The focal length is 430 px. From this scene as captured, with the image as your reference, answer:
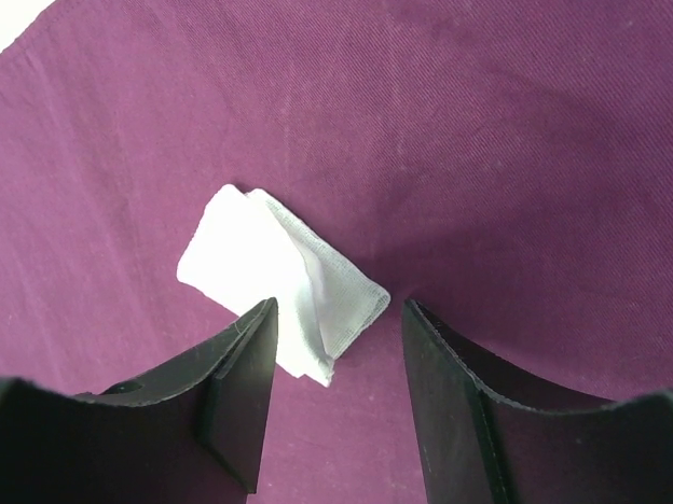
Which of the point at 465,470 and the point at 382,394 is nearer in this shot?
the point at 465,470

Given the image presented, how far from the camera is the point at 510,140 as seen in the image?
4.48 inches

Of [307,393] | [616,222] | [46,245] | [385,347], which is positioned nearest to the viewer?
[616,222]

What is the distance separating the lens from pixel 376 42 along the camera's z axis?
0.121m

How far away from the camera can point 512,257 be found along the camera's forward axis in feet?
0.411

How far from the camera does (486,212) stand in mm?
124

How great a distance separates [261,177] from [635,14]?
0.116 meters

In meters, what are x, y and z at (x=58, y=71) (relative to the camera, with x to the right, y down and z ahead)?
(-0.119, -0.077, 0.182)

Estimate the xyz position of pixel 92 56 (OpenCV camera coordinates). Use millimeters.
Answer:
(-98, -78, 171)

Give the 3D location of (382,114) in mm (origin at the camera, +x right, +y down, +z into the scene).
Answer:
(14, -41, 127)

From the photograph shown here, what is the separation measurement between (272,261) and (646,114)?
0.394ft

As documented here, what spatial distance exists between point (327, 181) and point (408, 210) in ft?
0.097

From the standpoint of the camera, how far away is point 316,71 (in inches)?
5.18

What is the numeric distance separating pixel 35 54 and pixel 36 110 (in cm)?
2.7

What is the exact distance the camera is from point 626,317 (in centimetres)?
11.6

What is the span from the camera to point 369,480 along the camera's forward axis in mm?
193

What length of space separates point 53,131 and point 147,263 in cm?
7.4

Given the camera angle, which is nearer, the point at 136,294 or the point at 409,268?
the point at 409,268

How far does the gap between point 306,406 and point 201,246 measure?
0.284 ft

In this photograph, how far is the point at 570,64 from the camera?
10.1 centimetres

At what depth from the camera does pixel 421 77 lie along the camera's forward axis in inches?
4.67

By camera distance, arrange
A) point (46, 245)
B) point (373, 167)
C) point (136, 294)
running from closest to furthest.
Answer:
point (373, 167)
point (136, 294)
point (46, 245)

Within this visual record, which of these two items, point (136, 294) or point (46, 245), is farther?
point (46, 245)
